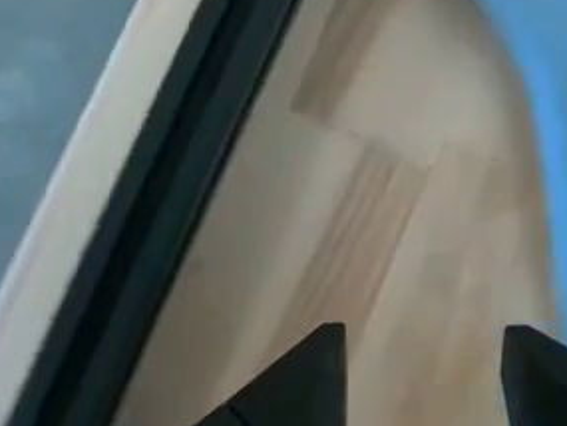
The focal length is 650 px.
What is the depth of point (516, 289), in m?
0.18
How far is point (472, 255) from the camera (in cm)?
18.1
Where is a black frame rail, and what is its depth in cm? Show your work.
Pixel: (176, 174)
Edge pixels: (129, 157), (211, 194)
Apparent size = sqrt((211 - 129)^2 + (194 - 157)^2) = 90 px
Actual size: about 2.3 cm
Distance from the camera = focal length * actual size / apparent size = 650 * 2.3 / 90 = 16.6 cm
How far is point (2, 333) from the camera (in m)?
0.16
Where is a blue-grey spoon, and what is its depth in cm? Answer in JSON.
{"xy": [544, 112], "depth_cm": 17.0}
